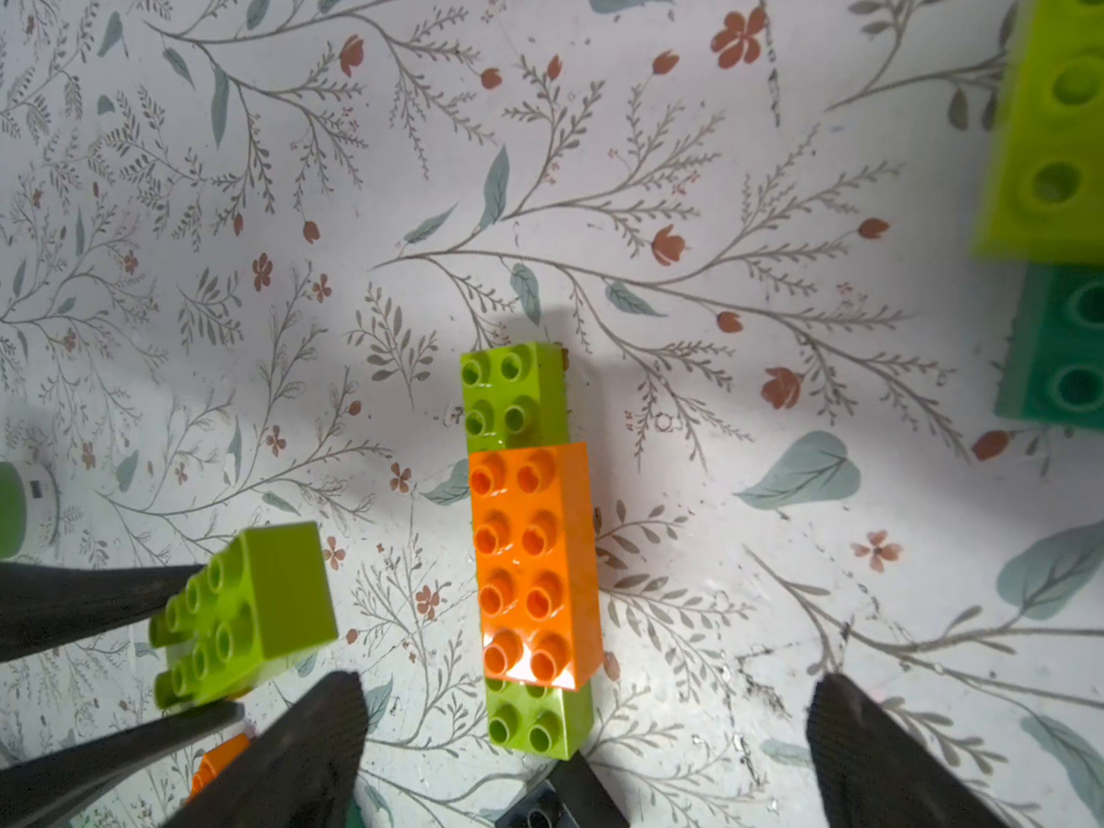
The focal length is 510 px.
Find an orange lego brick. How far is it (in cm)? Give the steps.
Pixel: (529, 487)
Edges: (478, 575), (595, 565)
Apparent span = √((595 − 478)² + (575 − 565)²) = 117 px
Actual span ≈ 3.5 cm
Distance from the camera = focal length × actual span ÷ apparent span = 510 × 3.5 ÷ 117 = 15.3 cm
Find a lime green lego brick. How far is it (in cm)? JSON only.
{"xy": [251, 613], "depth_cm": 12.2}
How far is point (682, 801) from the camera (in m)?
0.17
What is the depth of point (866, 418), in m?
0.14
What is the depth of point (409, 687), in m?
0.22
